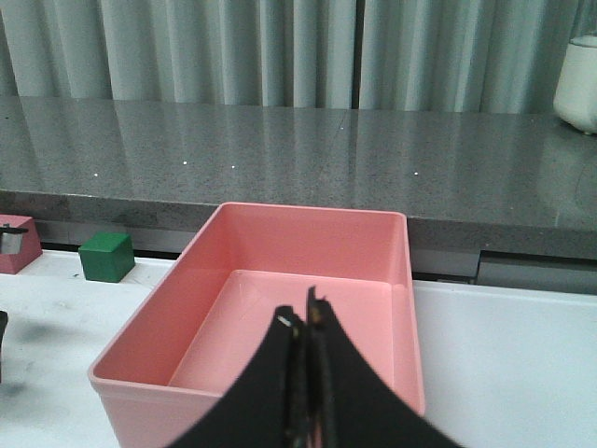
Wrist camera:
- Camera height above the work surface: 35 centimeters
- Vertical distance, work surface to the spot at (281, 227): 8 centimeters
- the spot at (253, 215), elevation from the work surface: 9 centimeters
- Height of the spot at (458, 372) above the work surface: 0 centimeters
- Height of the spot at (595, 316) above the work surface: 0 centimeters
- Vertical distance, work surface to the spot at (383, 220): 10 centimeters
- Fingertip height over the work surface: 27 centimeters
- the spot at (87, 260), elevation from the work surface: 3 centimeters
